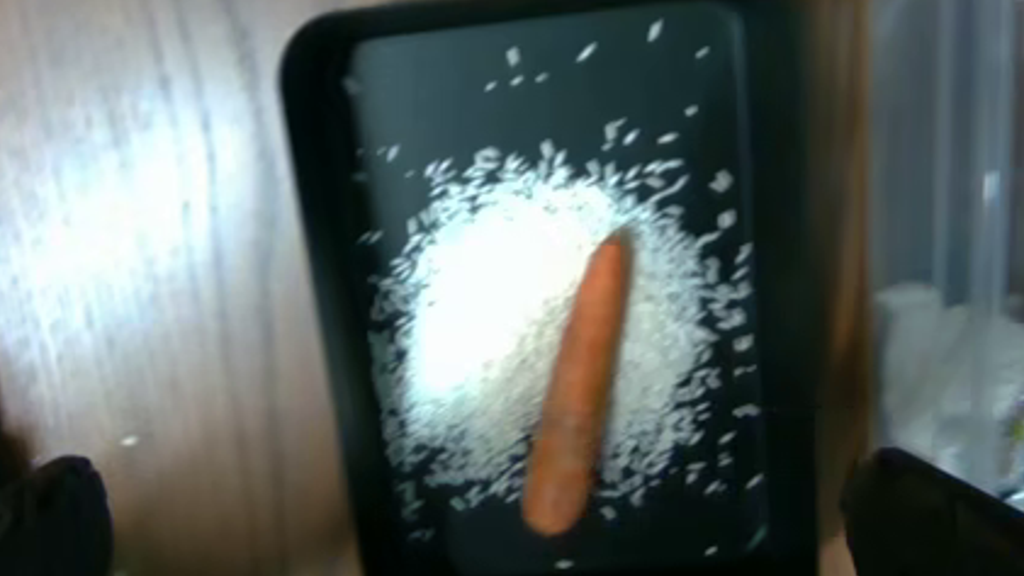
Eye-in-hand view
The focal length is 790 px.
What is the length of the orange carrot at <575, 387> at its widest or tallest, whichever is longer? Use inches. 5.2 in
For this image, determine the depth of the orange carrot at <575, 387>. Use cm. 32.8 cm
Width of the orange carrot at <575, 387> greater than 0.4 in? yes
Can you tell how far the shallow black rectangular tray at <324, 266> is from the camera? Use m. 0.327 m
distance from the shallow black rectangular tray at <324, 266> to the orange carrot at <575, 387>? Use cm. 11.5 cm
